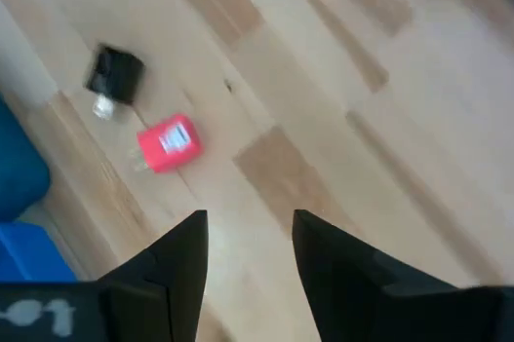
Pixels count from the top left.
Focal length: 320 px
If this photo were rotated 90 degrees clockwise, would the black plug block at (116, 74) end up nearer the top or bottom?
Top
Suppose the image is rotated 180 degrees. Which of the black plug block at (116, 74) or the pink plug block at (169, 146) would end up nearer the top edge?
The pink plug block
